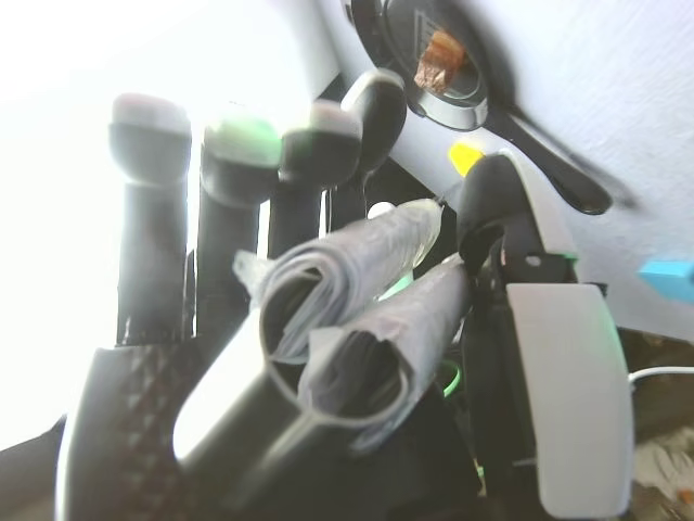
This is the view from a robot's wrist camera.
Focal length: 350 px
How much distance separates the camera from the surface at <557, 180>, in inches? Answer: About 11.2in.
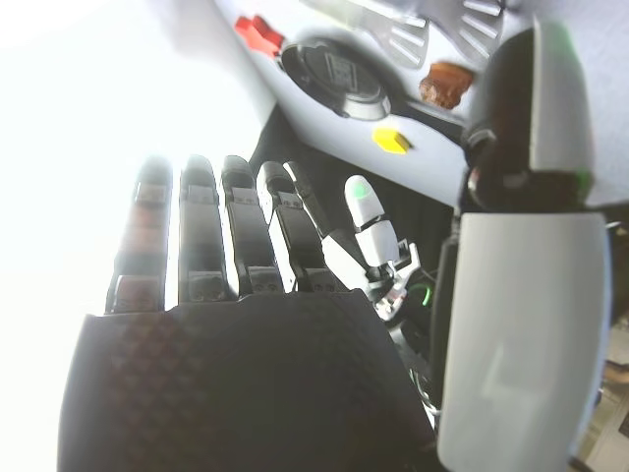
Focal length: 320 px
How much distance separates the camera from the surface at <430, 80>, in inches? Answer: About 12.2in.
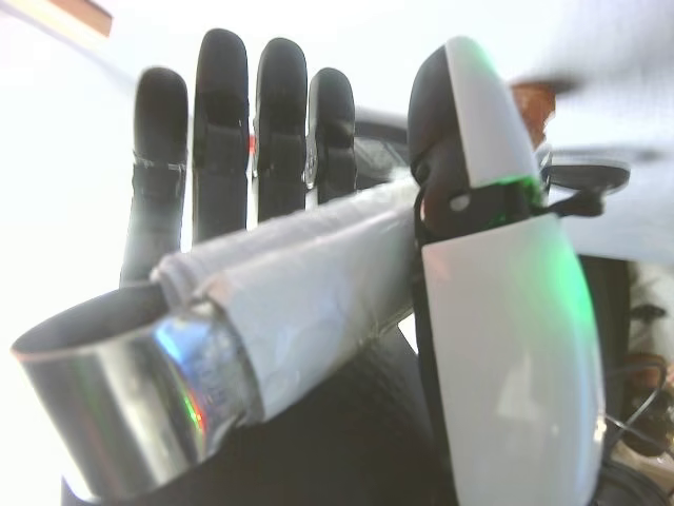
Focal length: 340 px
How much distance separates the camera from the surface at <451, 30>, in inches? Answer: About 6.3in.
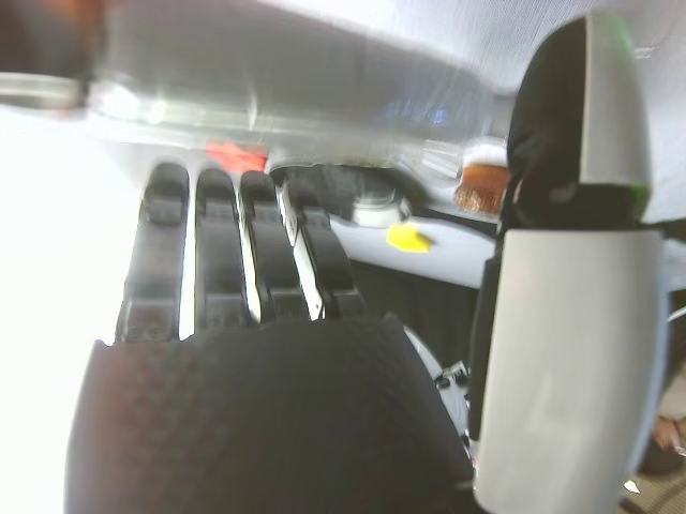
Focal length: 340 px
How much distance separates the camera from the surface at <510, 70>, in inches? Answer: About 6.6in.
